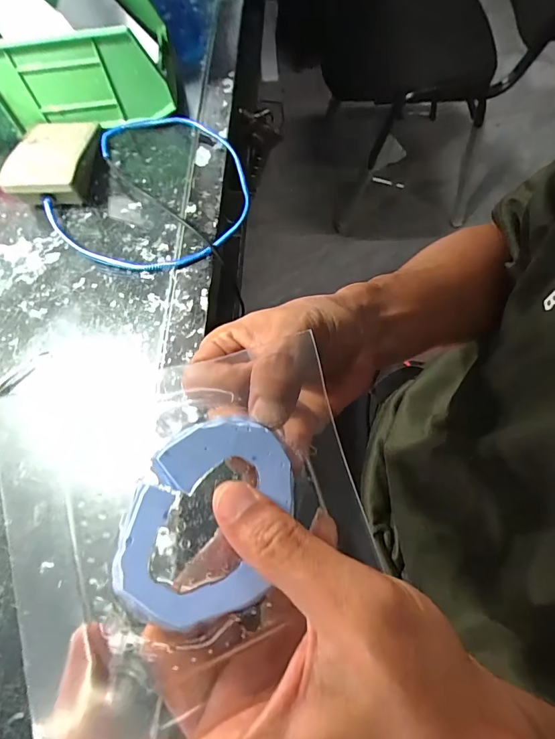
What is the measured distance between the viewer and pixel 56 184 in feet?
1.144

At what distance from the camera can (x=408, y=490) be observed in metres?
0.380

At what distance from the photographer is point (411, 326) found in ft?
0.897

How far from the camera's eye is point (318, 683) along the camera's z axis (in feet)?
0.392

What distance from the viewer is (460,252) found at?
12.84 inches

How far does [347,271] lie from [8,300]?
3.564ft

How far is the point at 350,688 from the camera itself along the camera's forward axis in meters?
0.117

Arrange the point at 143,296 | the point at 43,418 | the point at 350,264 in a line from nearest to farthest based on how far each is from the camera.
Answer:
the point at 43,418 → the point at 143,296 → the point at 350,264

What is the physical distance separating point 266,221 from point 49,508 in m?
1.352

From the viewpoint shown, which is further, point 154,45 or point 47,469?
point 154,45

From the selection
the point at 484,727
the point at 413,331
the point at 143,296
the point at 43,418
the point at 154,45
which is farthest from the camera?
the point at 154,45

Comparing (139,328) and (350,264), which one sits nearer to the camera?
(139,328)

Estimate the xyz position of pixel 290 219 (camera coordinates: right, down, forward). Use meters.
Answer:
(0.049, -0.557, 1.476)

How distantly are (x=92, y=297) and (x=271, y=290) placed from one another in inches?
32.72

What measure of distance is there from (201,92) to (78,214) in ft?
0.619

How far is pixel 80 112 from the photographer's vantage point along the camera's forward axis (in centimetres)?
40.1

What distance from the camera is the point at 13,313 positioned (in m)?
0.342

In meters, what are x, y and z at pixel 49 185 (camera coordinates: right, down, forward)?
(-0.200, -0.162, 0.350)

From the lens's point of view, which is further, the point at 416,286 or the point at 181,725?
the point at 416,286

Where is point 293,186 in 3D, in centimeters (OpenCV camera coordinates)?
(5.7, -63.2, 137.0)

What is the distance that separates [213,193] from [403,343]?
0.239 m

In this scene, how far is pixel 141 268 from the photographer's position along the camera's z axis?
349 mm

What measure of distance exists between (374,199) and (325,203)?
8.41 inches
